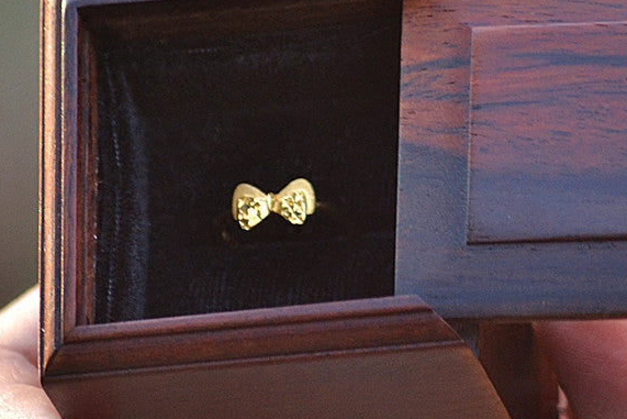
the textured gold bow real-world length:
1.0 cm
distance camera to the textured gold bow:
22.3 cm
